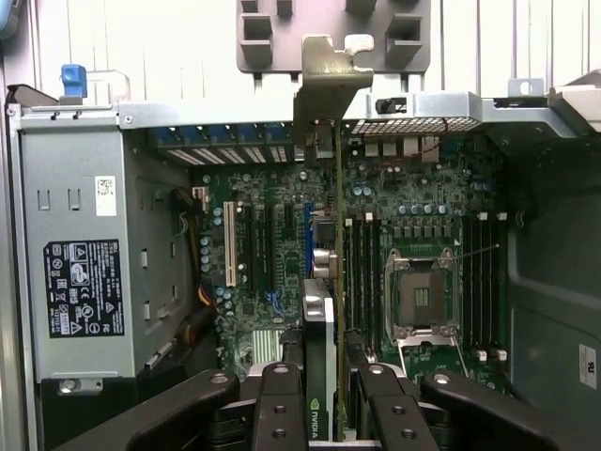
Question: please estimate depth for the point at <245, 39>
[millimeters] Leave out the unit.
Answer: 363

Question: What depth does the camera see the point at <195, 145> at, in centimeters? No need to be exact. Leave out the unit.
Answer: 27

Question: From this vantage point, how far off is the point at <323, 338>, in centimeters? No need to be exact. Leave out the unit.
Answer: 13

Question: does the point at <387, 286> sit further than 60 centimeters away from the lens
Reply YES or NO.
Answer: NO

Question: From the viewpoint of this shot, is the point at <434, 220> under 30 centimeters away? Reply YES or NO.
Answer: NO

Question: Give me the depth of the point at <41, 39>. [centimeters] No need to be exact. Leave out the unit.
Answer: 40

